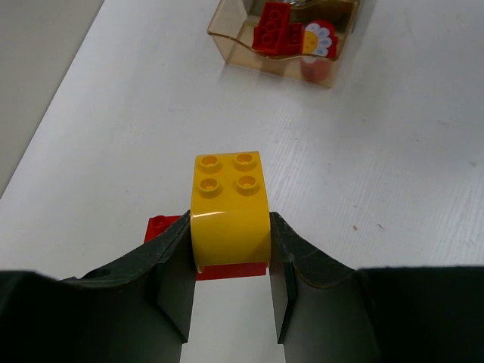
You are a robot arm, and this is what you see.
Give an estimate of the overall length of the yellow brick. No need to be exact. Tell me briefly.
Roughly 0.05 meters at its longest.
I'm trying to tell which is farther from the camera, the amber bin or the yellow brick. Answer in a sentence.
That would be the amber bin.
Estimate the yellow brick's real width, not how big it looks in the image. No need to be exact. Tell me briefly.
0.03 meters or so.
